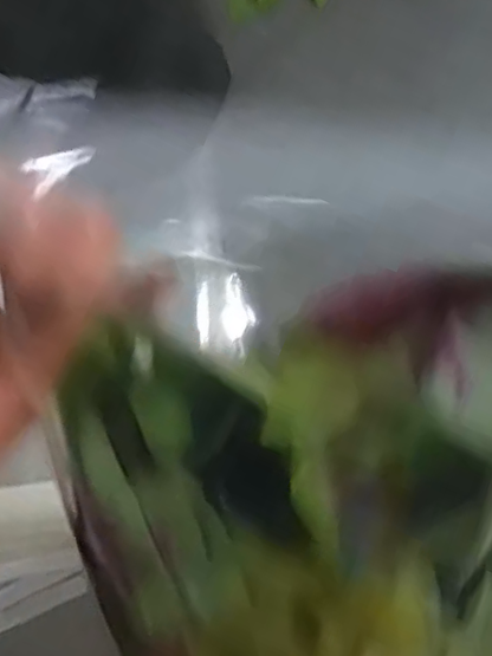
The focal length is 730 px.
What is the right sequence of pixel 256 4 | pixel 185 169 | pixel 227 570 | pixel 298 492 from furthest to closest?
pixel 256 4
pixel 185 169
pixel 227 570
pixel 298 492

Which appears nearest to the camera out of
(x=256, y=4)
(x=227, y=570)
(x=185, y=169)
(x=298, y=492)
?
(x=298, y=492)

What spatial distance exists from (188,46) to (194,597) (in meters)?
0.682

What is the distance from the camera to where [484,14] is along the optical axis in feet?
2.540

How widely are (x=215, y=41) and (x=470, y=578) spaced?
0.687 meters

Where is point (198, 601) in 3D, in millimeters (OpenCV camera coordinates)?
(-12, 70, 194)

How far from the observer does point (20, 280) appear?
190 mm

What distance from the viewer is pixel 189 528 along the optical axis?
0.187 metres

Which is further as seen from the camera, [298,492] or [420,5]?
[420,5]

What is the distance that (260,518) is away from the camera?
0.581ft

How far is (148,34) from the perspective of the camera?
2.556 ft

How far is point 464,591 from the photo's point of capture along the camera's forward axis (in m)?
0.182

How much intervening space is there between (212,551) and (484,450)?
0.233ft

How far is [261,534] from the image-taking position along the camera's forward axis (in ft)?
0.587

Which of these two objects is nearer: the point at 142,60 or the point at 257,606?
the point at 257,606

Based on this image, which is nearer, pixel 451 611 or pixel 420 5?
pixel 451 611

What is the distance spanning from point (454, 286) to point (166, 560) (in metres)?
0.102

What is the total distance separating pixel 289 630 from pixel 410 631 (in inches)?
1.20

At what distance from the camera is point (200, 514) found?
184mm

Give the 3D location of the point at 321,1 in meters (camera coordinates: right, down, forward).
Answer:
(0.083, -0.359, 0.776)

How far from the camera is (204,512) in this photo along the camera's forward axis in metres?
0.183

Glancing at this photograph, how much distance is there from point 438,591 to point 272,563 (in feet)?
0.134

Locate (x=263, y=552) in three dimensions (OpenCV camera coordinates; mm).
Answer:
(4, 54, 180)
